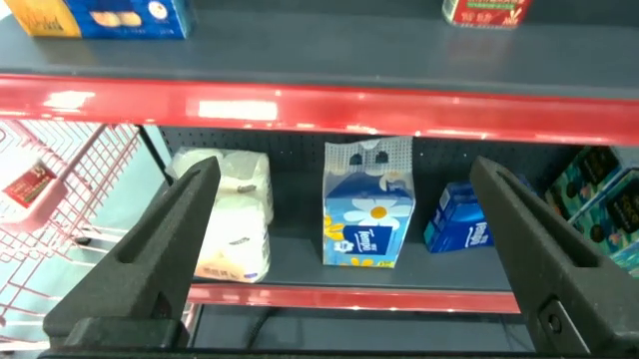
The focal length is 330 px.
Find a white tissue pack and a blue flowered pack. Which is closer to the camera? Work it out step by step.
White tissue pack: at (234, 259), depth ≈ 54.9 cm
Blue flowered pack: at (369, 188), depth ≈ 48.5 cm
Depths: 48.5 < 54.9
Closer: blue flowered pack
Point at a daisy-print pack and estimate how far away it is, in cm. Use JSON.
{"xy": [602, 164], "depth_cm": 58.7}
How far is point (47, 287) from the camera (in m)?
1.11
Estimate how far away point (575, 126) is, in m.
0.29
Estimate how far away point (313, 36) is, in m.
0.34
